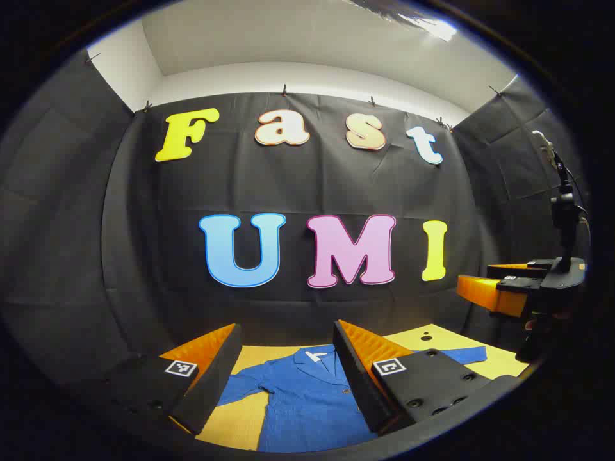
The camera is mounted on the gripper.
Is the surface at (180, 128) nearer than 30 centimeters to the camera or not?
no
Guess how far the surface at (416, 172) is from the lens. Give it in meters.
The surface at (416, 172) sits about 0.752 meters away.
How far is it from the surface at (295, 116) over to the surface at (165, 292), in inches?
The distance is about 36.8 inches.
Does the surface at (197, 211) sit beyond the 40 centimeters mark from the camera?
yes
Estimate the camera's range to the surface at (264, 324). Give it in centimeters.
Its depth is about 67.0 centimeters.
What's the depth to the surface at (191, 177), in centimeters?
The surface at (191, 177) sits about 64.1 centimeters away.
